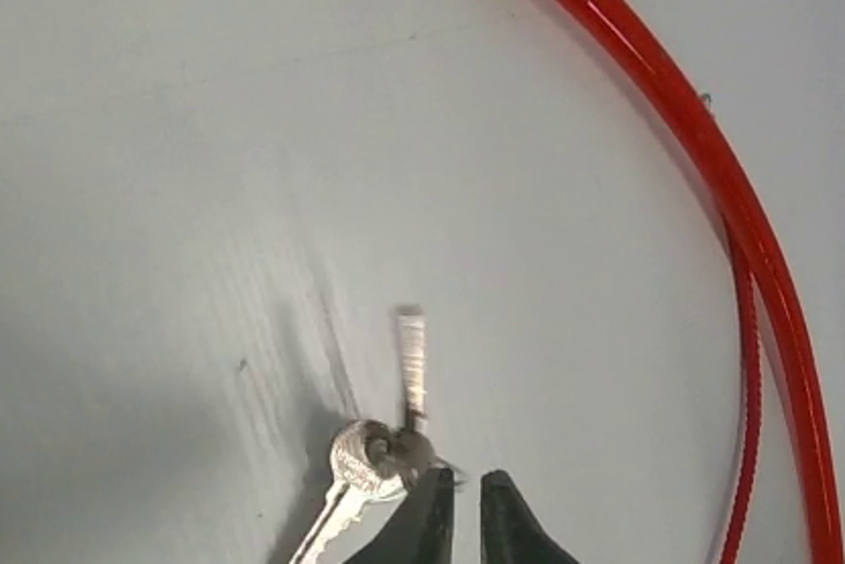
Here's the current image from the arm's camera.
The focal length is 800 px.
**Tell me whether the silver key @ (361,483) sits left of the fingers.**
Yes

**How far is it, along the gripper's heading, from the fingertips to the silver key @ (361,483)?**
Around 1.9 centimeters to go.

